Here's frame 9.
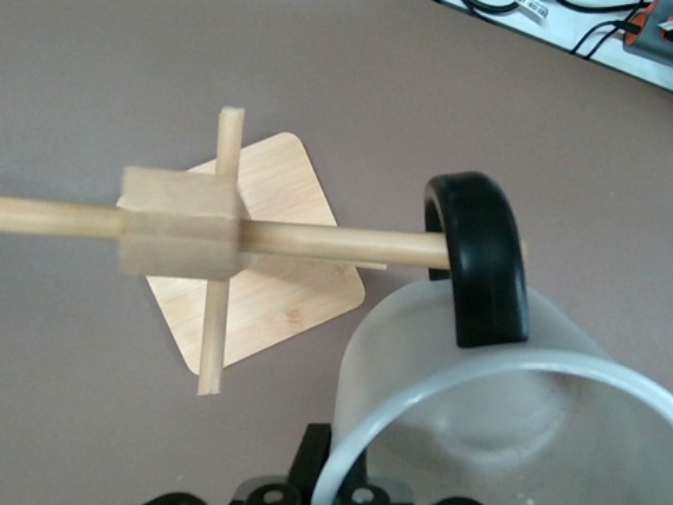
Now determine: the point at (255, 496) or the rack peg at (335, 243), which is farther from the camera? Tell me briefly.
Looks like the rack peg at (335, 243).
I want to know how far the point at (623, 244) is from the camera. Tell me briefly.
Roughly 0.506 m.
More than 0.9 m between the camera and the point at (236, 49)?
No.
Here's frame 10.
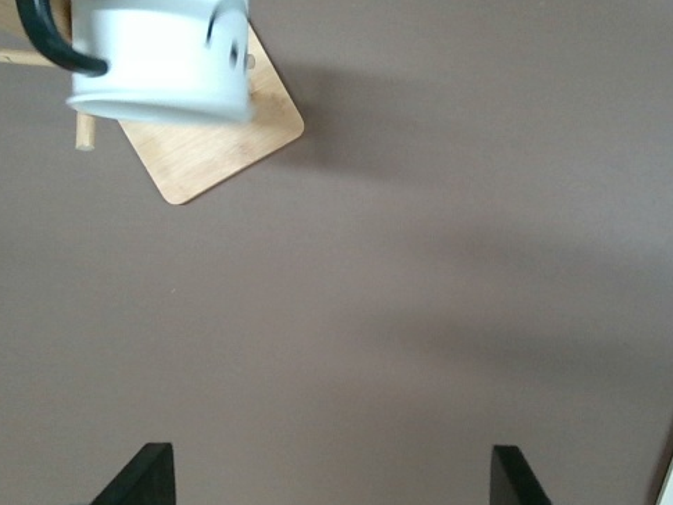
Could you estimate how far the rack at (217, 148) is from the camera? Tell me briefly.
About 0.547 m from the camera.
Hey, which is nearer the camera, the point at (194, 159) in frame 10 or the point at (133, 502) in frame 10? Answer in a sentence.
The point at (133, 502) in frame 10 sits closer.
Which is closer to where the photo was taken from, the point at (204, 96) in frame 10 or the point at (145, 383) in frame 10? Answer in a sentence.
The point at (204, 96) in frame 10 is closest.
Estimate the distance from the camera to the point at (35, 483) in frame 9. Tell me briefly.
Around 0.440 m.
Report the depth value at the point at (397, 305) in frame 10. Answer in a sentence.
It's roughly 0.562 m from the lens.
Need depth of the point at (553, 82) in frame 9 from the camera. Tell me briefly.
Looks like 0.501 m.
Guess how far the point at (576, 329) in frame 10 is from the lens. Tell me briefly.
0.554 m.
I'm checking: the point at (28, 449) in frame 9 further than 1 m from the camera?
No.
